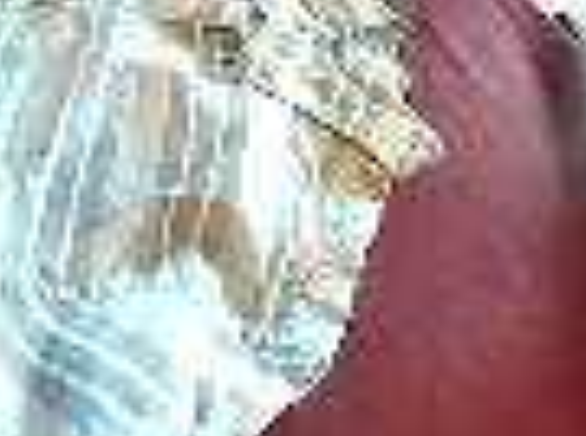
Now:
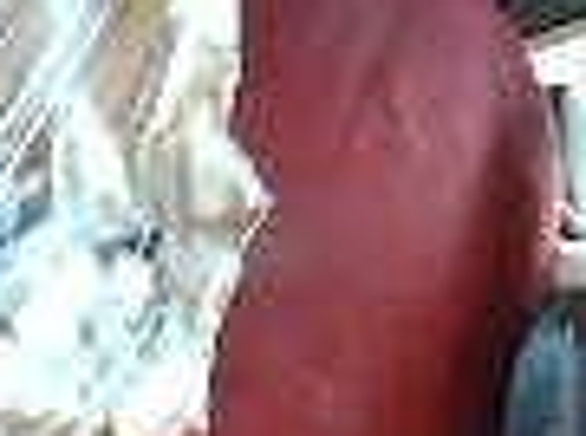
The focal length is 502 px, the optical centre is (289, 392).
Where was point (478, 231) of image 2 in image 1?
[567, 150]
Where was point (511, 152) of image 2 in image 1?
[556, 73]
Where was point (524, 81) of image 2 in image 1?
[533, 13]
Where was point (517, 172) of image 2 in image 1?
[570, 89]
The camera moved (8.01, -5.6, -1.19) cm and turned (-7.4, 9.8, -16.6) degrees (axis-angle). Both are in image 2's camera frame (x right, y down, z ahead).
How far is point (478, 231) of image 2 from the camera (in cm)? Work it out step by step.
In image 1: (567, 150)
Lens distortion: too large to triangulate
Depth ≈ 44.9 cm
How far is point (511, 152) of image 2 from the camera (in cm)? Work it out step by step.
In image 1: (556, 73)
Lens distortion: too large to triangulate
Depth ≈ 48.7 cm
